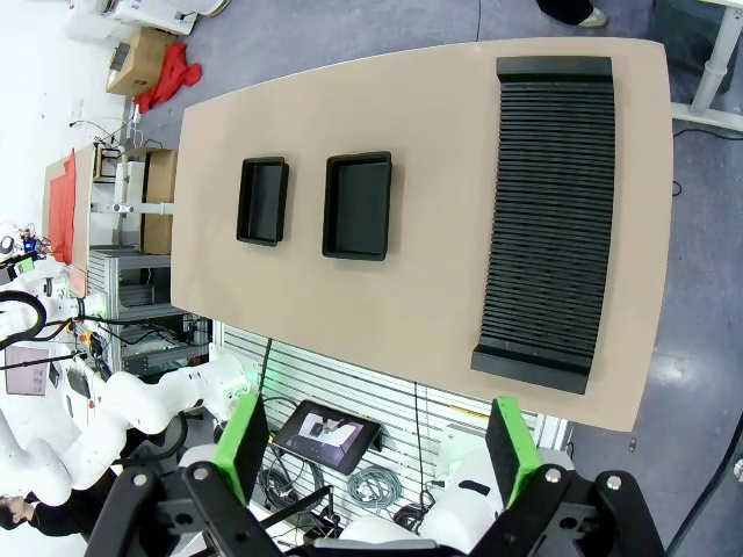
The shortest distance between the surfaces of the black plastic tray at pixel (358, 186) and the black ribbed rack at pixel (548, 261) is 18.0 centimetres.
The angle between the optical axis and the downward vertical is 33 deg.
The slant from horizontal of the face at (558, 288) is 1 deg.
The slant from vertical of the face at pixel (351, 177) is 86 deg.
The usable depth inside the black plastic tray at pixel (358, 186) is 2.9 centimetres.
